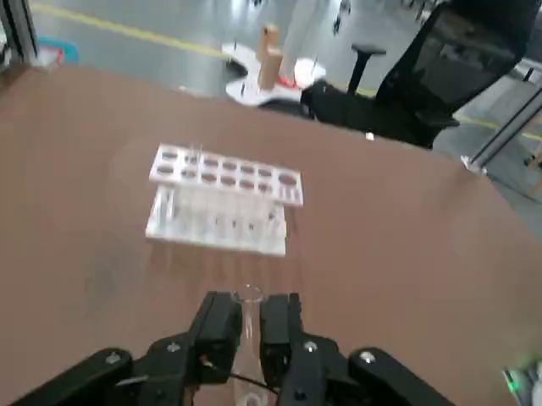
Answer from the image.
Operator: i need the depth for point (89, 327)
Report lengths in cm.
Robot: 38.7 centimeters.
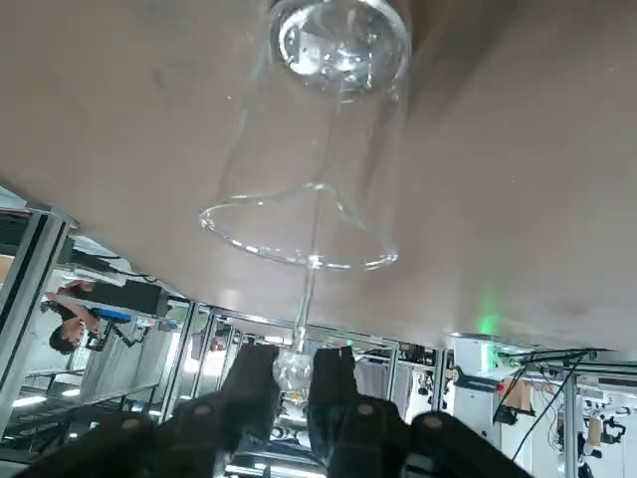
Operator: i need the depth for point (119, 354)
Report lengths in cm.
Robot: 532.4 centimeters.
